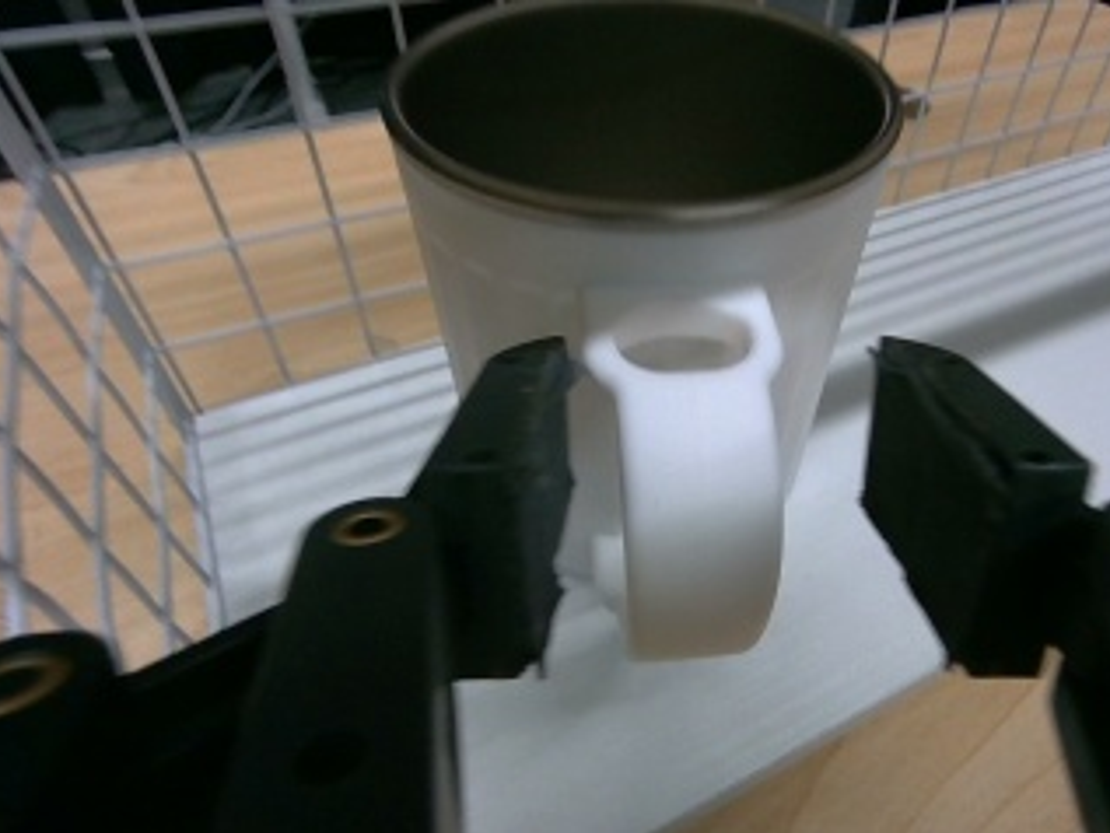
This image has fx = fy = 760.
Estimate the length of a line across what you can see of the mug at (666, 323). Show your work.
Physical size ≈ 7.2 cm
Edge pixels: (424, 259), (823, 365)
Apparent size = √((823 − 424)² + (365 − 259)²) = 413 px
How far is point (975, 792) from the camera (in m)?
0.163
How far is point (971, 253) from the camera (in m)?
0.274
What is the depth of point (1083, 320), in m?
0.252
